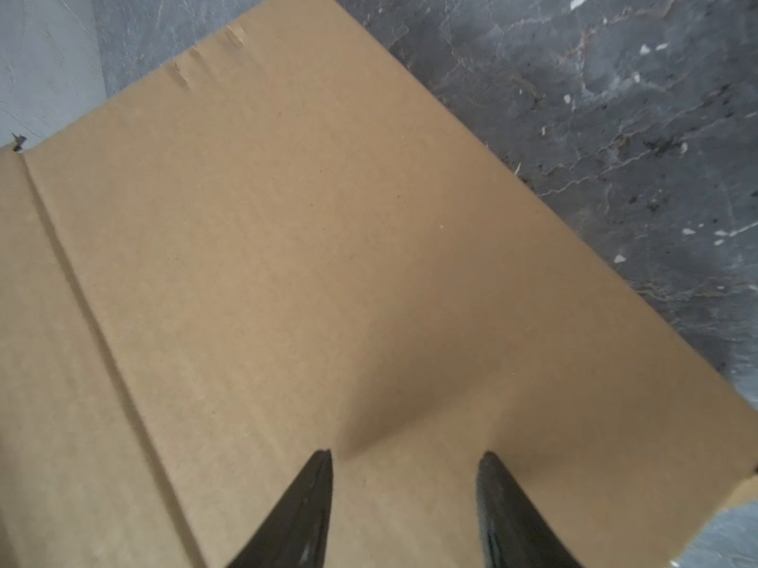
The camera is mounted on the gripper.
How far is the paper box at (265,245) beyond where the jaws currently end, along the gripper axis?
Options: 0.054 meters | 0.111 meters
0.054 meters
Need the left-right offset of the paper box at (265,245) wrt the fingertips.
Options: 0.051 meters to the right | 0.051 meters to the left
0.051 meters to the left
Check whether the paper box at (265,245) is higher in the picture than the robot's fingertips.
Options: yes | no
yes
